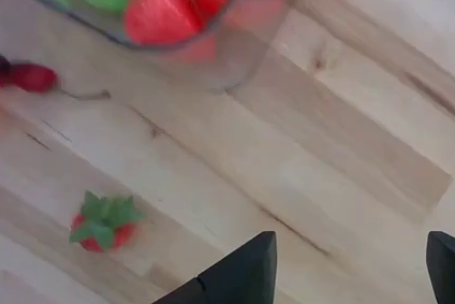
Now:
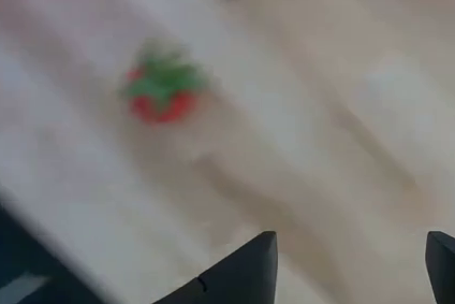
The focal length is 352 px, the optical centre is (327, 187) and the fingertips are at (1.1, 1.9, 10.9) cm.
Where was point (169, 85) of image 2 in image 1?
[111, 224]
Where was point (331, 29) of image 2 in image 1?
[242, 146]
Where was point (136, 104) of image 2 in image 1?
[86, 243]
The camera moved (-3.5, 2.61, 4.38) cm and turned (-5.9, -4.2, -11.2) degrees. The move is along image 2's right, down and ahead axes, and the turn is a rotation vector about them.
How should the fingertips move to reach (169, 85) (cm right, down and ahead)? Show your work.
In image 1: (111, 224)
Lens distortion: small
With the camera's turn undone = (111, 224) rotated by (5.9, 4.2, 11.2) degrees = (145, 149)
Shift in y = 149 - 85 = 64 px
Pixels from centre = 149 - 187 = -38 px
Depth = (focal length * move down - pixels from centre * move ahead) / shift = (352 * 2.61 - (-38) * 4.38) / 64 = (918.72 - (-166.44)) / 64 = 1085.16 / 64 = 17.0 cm
Right of the camera = (x - centre x) * depth / focal length = (169 - 327) * 17.0 / 352 = -7.6 cm
Down from the camera = (y - centre y) * depth / focal length = (85 - 187) * 17.0 / 352 = -4.9 cm
From the fingertips = (right, down, depth) - fingertips = (-7.6, -4.9, 17.0) - (1.1, 1.9, 10.9) = (-8.7, -6.8, 6.1) cm
Would the fingertips close on that exact spot? no
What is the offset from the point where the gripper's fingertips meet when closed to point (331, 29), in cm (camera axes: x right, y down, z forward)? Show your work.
In image 1: (242, 146)
Lens distortion: small
With the camera's turn undone = (242, 146) rotated by (5.9, 4.2, 11.2) degrees = (280, 96)
Shift in y = 96 - 29 = 67 px
Pixels from centre = 96 - 187 = -91 px
Depth = (focal length * move down - pixels from centre * move ahead) / shift = (352 * 2.61 - (-91) * 4.38) / 67 = (918.72 - (-398.58)) / 67 = 1317.3 / 67 = 19.7 cm
Right of the camera = (x - centre x) * depth / focal length = (331 - 327) * 19.7 / 352 = 0.2 cm
Down from the camera = (y - centre y) * depth / focal length = (29 - 187) * 19.7 / 352 = -8.8 cm
From the fingertips = (right, down, depth) - fingertips = (0.2, -8.8, 19.7) - (1.1, 1.9, 10.9) = (-0.9, -10.7, 8.8) cm
Would the fingertips close on that exact spot? no
